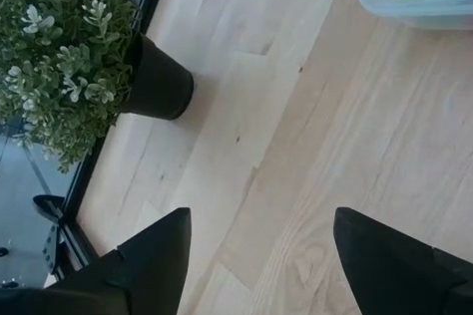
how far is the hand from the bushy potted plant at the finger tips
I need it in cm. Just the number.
19.4
